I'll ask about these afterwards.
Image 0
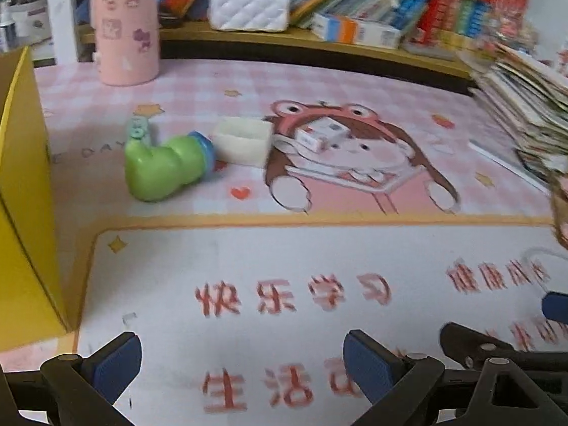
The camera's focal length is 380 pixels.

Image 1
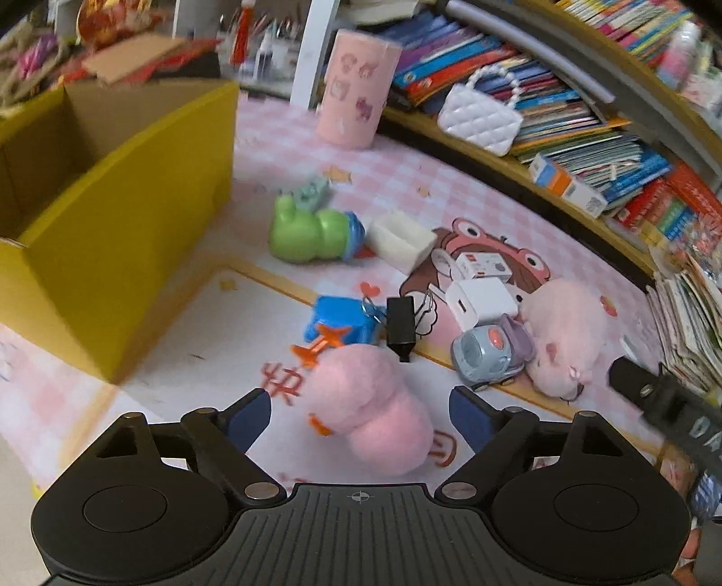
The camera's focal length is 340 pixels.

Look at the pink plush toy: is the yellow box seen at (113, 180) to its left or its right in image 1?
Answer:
left
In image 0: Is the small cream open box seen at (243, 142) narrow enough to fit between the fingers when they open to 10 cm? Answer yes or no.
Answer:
yes
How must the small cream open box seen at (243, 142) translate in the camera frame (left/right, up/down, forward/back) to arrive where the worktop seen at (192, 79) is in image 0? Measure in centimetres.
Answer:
7.1 left, 13.6 up, 14.8 forward
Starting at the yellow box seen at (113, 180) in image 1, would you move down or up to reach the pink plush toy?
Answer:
down
